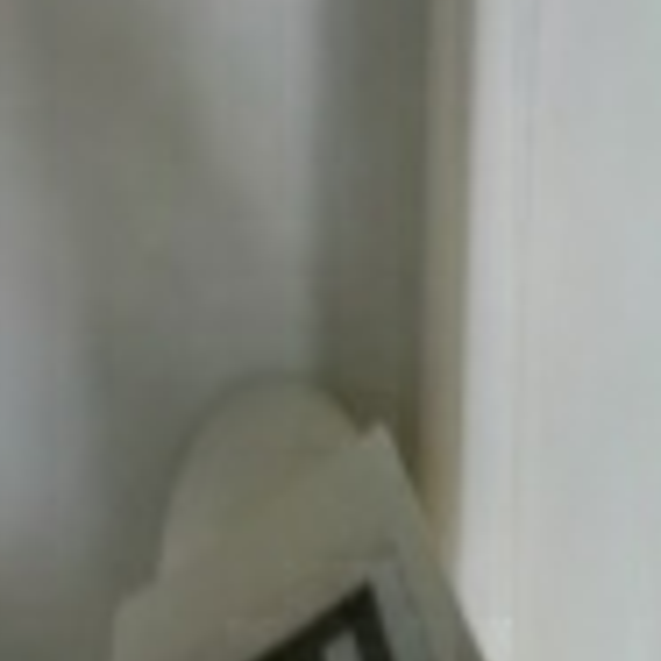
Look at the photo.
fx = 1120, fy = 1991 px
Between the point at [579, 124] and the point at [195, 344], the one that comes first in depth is the point at [579, 124].
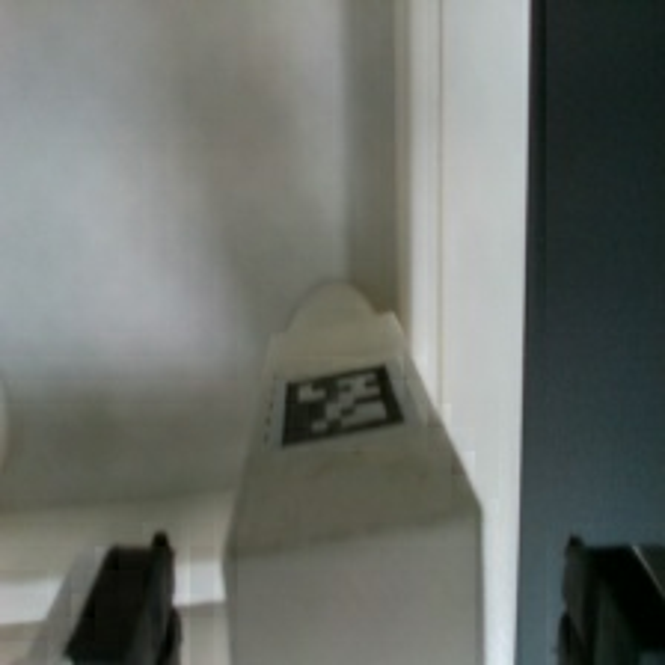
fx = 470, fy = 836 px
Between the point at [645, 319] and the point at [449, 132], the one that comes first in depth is the point at [449, 132].
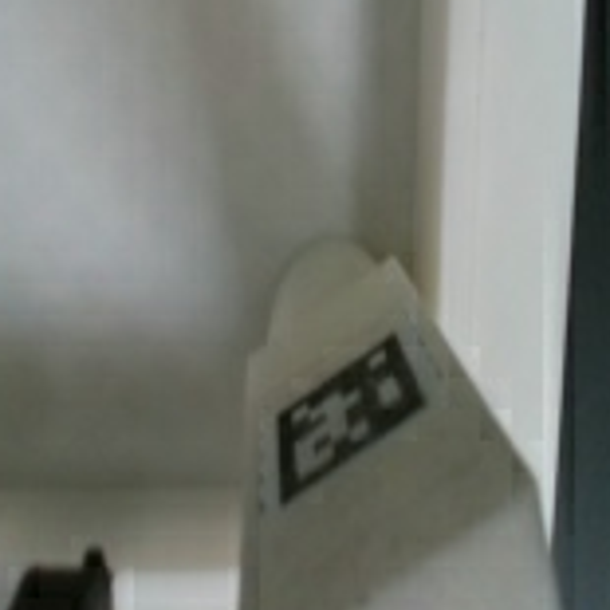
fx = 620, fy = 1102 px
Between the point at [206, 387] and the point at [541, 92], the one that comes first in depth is the point at [541, 92].
